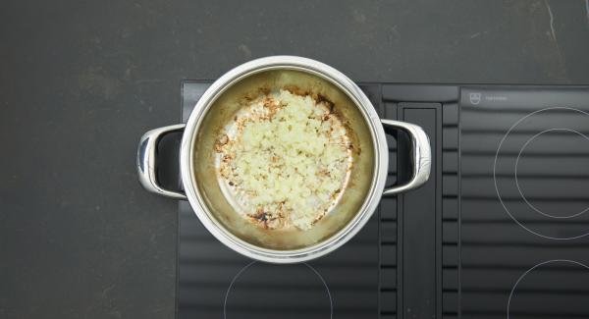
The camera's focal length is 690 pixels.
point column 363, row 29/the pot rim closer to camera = the pot rim
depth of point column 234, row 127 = 0.955 metres
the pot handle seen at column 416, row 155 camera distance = 0.861 metres
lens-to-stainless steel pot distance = 0.936 metres
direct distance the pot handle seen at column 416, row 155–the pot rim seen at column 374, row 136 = 0.059 metres
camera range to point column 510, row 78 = 1.004 metres
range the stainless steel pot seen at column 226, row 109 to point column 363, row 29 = 0.244 metres
